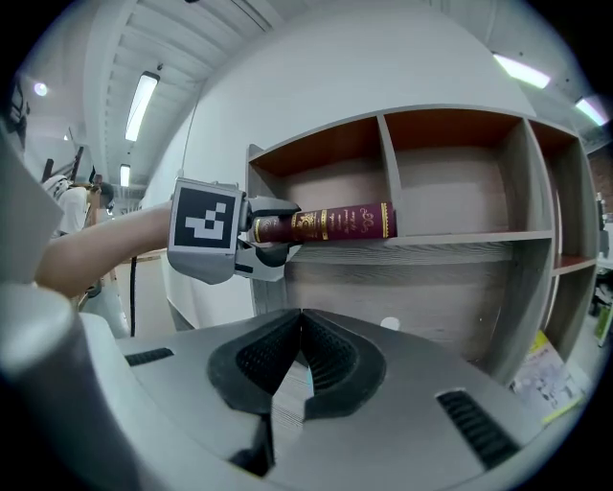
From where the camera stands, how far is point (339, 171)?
0.354m

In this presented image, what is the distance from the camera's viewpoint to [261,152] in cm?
30.2

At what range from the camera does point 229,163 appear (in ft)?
1.903

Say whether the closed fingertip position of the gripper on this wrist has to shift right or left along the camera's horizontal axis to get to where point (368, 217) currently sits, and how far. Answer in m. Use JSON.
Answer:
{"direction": "right", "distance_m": 0.084}

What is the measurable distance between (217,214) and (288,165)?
0.318 meters

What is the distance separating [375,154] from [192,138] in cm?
131.8

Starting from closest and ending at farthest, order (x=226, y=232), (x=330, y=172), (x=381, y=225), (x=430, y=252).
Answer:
(x=226, y=232)
(x=381, y=225)
(x=430, y=252)
(x=330, y=172)

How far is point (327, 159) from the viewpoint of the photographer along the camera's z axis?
13.31 inches

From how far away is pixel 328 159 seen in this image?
13.31 inches

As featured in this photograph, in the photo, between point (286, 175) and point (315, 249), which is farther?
point (286, 175)

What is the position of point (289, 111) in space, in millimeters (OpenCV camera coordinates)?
(-59, -471, 416)

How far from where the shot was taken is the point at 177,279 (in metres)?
0.975

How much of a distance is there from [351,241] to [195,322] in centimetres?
131.8

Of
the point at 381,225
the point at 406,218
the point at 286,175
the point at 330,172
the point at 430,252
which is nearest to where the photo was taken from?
the point at 381,225

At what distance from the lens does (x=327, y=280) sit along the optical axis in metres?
0.383

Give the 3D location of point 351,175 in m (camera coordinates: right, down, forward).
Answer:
(0.114, -0.169, 0.342)

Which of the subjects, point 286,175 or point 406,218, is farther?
point 286,175

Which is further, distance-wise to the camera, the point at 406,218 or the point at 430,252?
the point at 406,218

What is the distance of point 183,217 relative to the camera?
0.089m

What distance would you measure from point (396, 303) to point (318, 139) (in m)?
0.408

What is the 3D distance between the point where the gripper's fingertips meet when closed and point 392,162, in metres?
0.232

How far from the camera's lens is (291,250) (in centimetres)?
21.3

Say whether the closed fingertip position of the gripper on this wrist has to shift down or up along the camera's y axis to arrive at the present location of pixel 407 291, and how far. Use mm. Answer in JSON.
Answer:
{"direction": "down", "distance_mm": 61}

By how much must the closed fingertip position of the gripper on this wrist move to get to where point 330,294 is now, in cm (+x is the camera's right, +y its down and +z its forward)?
(7.5, 9.2, 27.5)

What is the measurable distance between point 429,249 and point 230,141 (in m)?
0.864

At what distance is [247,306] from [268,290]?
0.290 meters

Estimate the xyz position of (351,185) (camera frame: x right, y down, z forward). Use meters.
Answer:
(0.114, -0.144, 0.345)
